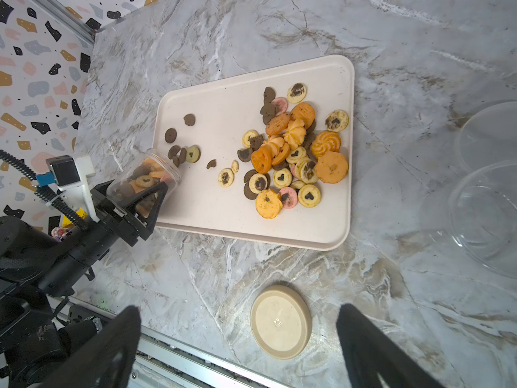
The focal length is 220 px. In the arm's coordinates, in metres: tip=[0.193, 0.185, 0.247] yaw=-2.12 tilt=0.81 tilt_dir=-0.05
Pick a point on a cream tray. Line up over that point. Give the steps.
Cream tray: at (220, 208)
Going straight down, the gripper lands at: (317, 269)
Gap right in the picture ≈ -0.153 m
Gap up in the picture ≈ 0.088 m
Picture right, in the arm's axes = (cos(yaw), sin(yaw)) = (cos(-2.12), sin(-2.12)) = (-0.522, -0.853)
Picture up, in the arm's axes = (-sin(yaw), cos(yaw)) = (0.853, -0.522)
Move = gap right · picture right + gap up · picture up = -0.153 · (-0.522, -0.853) + 0.088 · (0.853, -0.522) = (0.155, 0.085) m
Target = tip + move = (0.193, 0.185) + (0.155, 0.085) = (0.348, 0.270) m
Distance to move = √(0.155² + 0.085²) = 0.177 m
Lined up before the move (within 0.02 m)? 0.177 ≥ 0.02, so no
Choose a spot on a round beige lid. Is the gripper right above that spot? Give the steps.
Round beige lid: at (280, 322)
Going straight down, the gripper lands at: (317, 269)
Gap right in the picture ≈ -0.048 m
Gap up in the picture ≈ -0.063 m
Picture right, in the arm's axes = (cos(yaw), sin(yaw)) = (cos(-2.12), sin(-2.12)) = (-0.522, -0.853)
Picture up, in the arm's axes = (-sin(yaw), cos(yaw)) = (0.853, -0.522)
Move = gap right · picture right + gap up · picture up = -0.048 · (-0.522, -0.853) + (-0.063) · (0.853, -0.522) = (-0.029, 0.074) m
Target = tip + move = (0.193, 0.185) + (-0.029, 0.074) = (0.164, 0.259) m
Distance to move = √((-0.029)² + 0.074²) = 0.079 m
Lined up (within 0.02 m)? 0.079 ≥ 0.02, so no
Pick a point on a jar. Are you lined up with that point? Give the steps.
Jar: at (145, 178)
Going straight down, the gripper lands at: (317, 269)
Gap right in the picture ≈ -0.253 m
Gap up in the picture ≈ 0.129 m
Picture right, in the arm's axes = (cos(yaw), sin(yaw)) = (cos(-2.12), sin(-2.12)) = (-0.522, -0.853)
Picture up, in the arm's axes = (-sin(yaw), cos(yaw)) = (0.853, -0.522)
Move = gap right · picture right + gap up · picture up = -0.253 · (-0.522, -0.853) + 0.129 · (0.853, -0.522) = (0.242, 0.148) m
Target = tip + move = (0.193, 0.185) + (0.242, 0.148) = (0.435, 0.333) m
Distance to move = √(0.242² + 0.148²) = 0.284 m
Lined up (within 0.02 m)? 0.284 ≥ 0.02, so no
